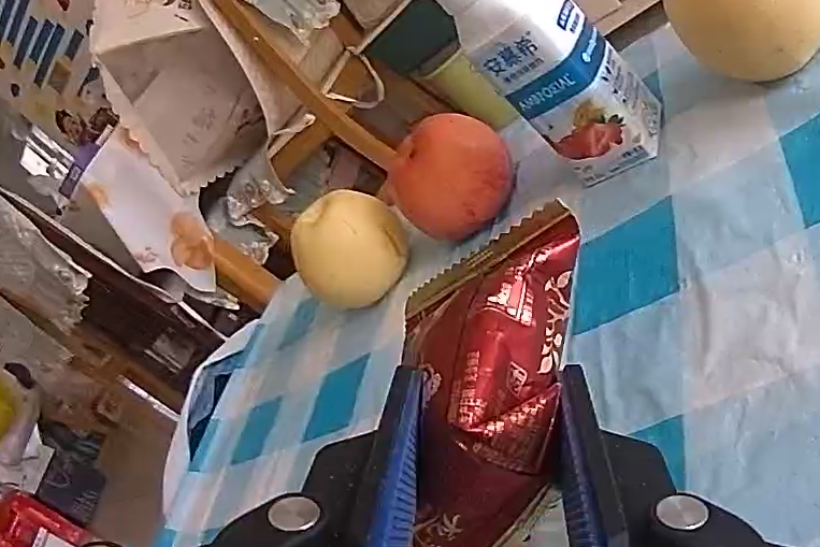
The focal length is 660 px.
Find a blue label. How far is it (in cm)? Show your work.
Location: (579, 70)
Opposite edges: (521, 115), (603, 38)
Apparent span = √((603 - 521)² + (115 - 38)²) = 112 px
Physical span ≈ 5.6 cm
Depth = focal length × physical span / apparent span = 660 × 5.6 / 112 = 33.0 cm
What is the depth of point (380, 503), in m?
0.084
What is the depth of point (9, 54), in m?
2.217
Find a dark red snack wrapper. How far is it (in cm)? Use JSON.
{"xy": [484, 342], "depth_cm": 12.1}
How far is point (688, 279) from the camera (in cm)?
25.3
